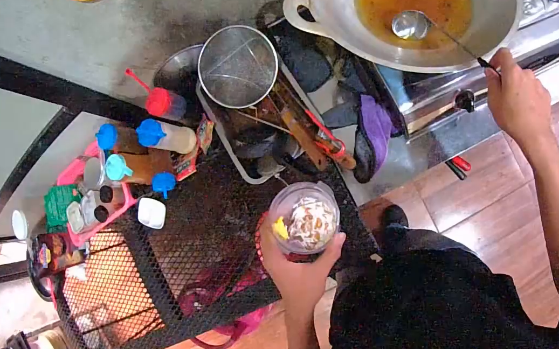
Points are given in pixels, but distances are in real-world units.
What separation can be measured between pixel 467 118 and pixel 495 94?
369mm

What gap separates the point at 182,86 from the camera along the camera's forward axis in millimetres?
806

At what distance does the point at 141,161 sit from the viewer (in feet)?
2.62

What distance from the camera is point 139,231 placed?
35.05 inches

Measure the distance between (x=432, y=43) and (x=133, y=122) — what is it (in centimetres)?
64.2

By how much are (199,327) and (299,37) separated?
2.597 feet

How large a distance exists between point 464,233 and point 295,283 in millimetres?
1250

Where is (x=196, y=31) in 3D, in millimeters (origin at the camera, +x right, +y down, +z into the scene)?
(-216, -328, 722)

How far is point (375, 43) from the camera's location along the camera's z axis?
54.5cm

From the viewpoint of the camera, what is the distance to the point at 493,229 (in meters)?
1.30

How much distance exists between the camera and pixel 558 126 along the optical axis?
4.014ft

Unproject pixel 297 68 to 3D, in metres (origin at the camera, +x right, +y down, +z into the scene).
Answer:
(0.035, -0.255, 0.783)

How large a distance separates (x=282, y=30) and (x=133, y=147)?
0.48m

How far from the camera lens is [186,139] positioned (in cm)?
81.7

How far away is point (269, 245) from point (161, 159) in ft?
1.54

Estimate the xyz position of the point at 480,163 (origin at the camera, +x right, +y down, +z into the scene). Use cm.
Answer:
(88.9, -5.2, 128.5)

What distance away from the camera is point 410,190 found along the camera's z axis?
4.674 feet

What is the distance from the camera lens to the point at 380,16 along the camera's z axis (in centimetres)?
56.3
